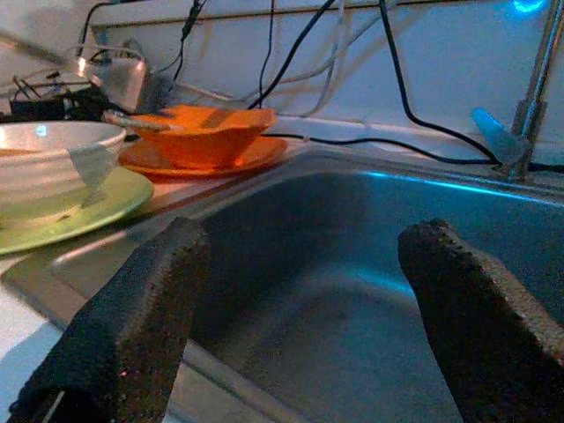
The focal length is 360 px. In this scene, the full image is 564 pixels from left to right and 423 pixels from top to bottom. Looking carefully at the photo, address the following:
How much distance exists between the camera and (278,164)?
462mm

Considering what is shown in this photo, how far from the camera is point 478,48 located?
0.415 meters

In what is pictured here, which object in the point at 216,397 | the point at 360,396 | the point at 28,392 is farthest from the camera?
the point at 360,396

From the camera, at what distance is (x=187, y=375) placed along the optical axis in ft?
0.500

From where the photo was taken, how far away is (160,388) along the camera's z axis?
0.067 meters

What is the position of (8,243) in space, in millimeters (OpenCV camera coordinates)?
(-189, 24, 245)

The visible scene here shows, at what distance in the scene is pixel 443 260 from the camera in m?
0.081

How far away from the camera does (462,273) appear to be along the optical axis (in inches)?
2.95

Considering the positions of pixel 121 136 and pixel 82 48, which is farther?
pixel 82 48

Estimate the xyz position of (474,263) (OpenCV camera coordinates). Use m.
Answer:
(0.040, 0.011, 0.073)

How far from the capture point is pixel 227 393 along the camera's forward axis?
5.66 inches

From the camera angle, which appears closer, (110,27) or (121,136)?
(121,136)

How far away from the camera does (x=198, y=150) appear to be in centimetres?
39.7

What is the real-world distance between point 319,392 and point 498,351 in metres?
0.329

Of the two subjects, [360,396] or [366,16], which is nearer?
[360,396]

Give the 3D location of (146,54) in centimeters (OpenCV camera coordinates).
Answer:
(-28.9, -33.2, 75.7)

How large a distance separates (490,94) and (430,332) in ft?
1.429

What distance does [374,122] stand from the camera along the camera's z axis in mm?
533

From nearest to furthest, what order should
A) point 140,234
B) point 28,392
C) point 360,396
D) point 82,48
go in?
point 28,392 → point 140,234 → point 360,396 → point 82,48

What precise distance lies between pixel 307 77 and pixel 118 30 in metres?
0.506

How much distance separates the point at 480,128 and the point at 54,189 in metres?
0.416

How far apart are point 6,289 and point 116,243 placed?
0.071 metres
